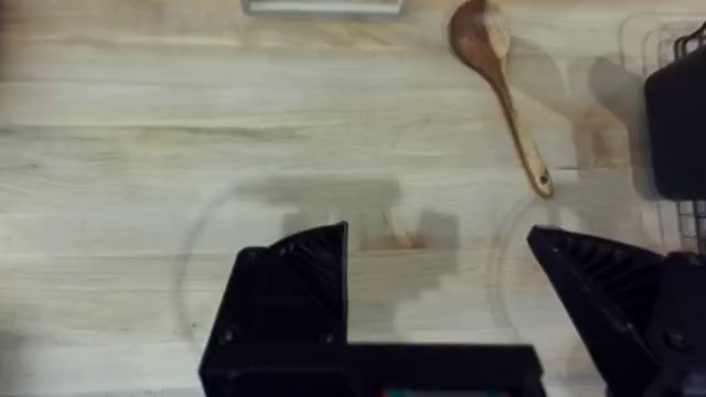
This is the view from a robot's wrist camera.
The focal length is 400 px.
**I'd like the distance from the camera to the point at x=452, y=263.**
45.3 cm

**how far is it the point at x=583, y=349 to the point at x=193, y=264**
44.6 cm

**From the camera, how far is the point at x=491, y=238?**
45.9 cm

**How far away does the point at x=215, y=104 sit from the point where this was shot?**
43.8 cm

**Need depth of the point at x=318, y=156 from the camera.**
44.5 cm

**From where this photo was taken, how far away is the point at x=193, y=264?**
42.5 cm

